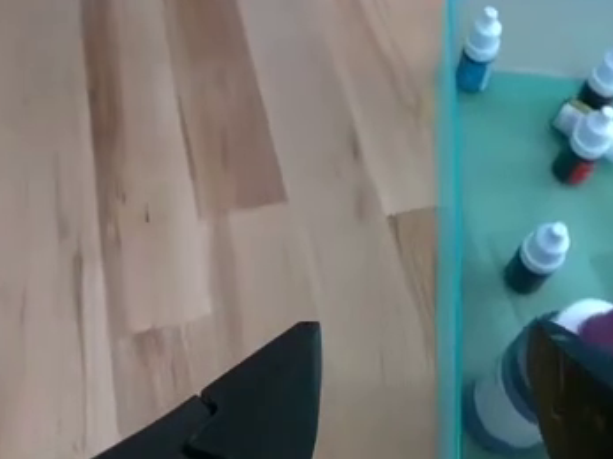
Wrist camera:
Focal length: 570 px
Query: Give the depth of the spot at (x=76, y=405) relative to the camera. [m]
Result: 0.242 m.
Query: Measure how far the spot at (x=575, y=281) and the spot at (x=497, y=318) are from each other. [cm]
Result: 4.5 cm.
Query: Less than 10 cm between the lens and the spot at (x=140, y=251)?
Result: No.
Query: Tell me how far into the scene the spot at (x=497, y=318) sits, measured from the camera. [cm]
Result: 25.5 cm.
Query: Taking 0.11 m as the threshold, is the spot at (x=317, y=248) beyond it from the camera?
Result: Yes.
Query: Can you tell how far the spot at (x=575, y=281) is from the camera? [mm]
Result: 262 mm.
